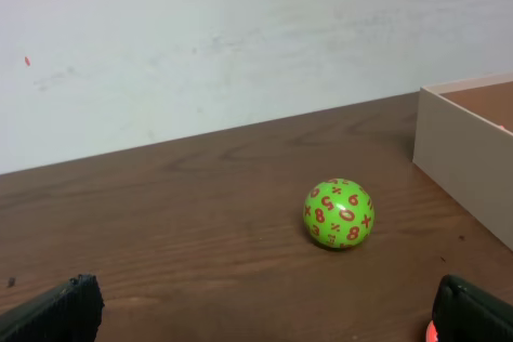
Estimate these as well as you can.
Along the gripper's forward direction, how far do the fingertips have left to the green ball?
[A] 19.2cm
[B] 10.1cm

[A] 19.2cm

How big is the sideways gap from the hand to the green ball, and which way?
[A] right 6.9cm
[B] left 6.9cm

[A] right 6.9cm

